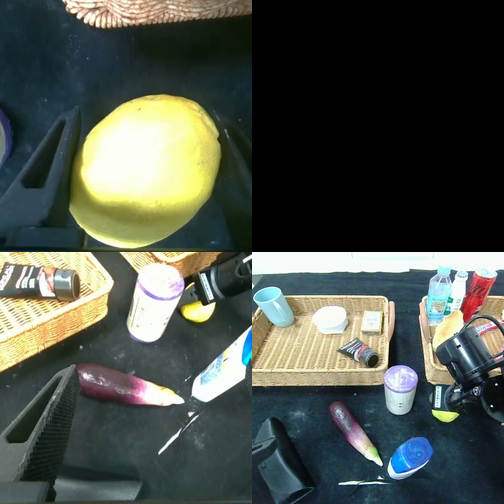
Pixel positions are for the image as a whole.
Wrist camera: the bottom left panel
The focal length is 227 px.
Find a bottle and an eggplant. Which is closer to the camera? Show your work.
Bottle: pixel (232, 360), depth ≈ 27.2 cm
Eggplant: pixel (124, 386), depth ≈ 30.9 cm
Depths: 27.2 < 30.9
Answer: bottle
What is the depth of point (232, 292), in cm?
33.9
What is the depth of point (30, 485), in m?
0.06
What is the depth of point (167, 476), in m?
0.31
